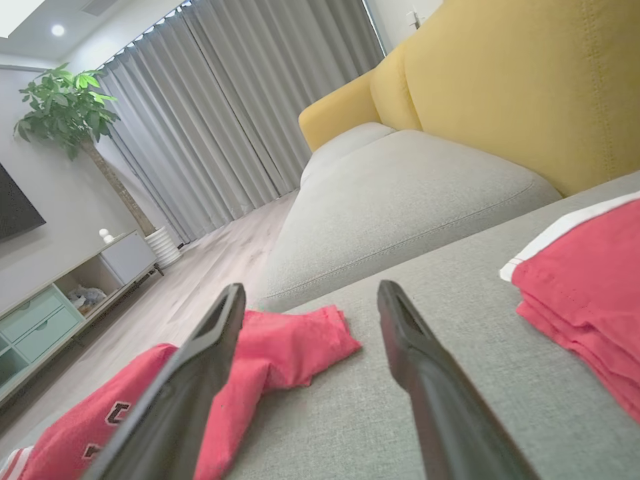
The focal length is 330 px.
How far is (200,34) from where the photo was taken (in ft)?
10.69

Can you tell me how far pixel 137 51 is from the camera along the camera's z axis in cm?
332.8

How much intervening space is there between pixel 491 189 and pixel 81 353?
8.296 feet

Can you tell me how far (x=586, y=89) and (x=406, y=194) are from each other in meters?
0.29

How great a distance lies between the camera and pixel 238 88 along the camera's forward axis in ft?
11.15

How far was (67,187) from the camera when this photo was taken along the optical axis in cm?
280.3

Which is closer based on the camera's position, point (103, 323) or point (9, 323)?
point (9, 323)

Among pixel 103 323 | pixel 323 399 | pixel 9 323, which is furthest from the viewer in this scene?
pixel 103 323

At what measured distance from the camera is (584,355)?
0.17m

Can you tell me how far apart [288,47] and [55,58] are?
7.871 ft

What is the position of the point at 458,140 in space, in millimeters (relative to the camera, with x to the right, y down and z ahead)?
(400, -287, 990)

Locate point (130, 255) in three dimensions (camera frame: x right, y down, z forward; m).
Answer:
(-1.574, 0.129, 2.661)

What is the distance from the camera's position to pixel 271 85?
11.080ft

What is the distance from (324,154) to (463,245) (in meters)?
1.78

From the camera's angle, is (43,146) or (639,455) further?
(43,146)

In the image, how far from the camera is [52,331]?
6.095 feet

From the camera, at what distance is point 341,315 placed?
298 millimetres

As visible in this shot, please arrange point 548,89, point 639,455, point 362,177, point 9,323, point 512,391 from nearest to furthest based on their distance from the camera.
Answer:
point 639,455
point 512,391
point 548,89
point 362,177
point 9,323

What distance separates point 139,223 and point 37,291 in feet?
4.56

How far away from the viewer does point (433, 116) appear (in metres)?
1.21

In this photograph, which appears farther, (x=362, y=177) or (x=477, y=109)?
(x=362, y=177)

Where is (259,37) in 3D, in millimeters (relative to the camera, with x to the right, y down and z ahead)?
(-583, -1931, 3246)

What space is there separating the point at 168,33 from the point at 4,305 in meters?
2.82
